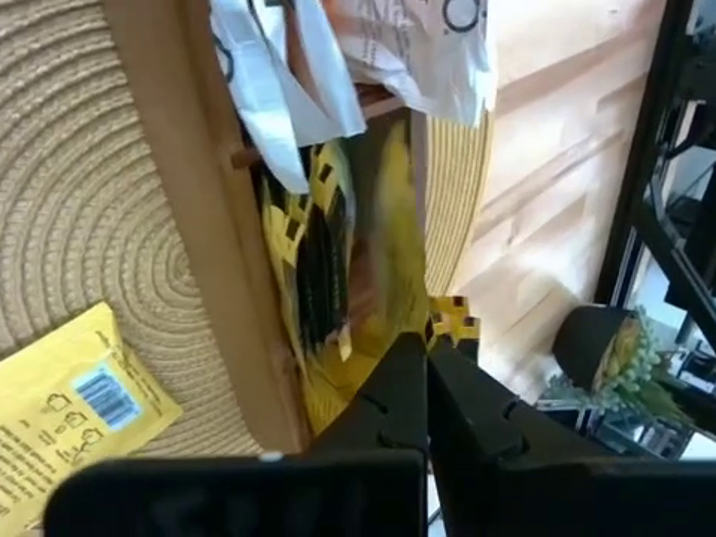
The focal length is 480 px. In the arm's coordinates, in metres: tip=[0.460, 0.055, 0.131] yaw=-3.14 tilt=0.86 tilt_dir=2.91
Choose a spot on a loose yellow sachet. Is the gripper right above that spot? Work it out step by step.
Loose yellow sachet: pixel (15, 424)
Where the gripper would land: (269, 272)
Offset right in the picture ≈ -0.068 m
Offset up in the picture ≈ -0.048 m
Picture right, in the arm's axes = (cos(yaw), sin(yaw)) = (cos(-3.14), sin(-3.14)) = (-1.000, -0.002)
Picture up, in the arm's axes = (-sin(yaw), cos(yaw)) = (0.002, -1.000)
Move = offset right × picture right + offset up × picture up = -0.068 × (-1.000, -0.002) + (-0.048) × (0.002, -1.000) = (0.068, 0.048) m
Goal = tip + move = (0.460, 0.055) + (0.068, 0.048) = (0.528, 0.103) m
Distance to move = √(0.068² + 0.048²) = 0.083 m
Lined up (within 0.02 m)? 0.083 ≥ 0.02, so no
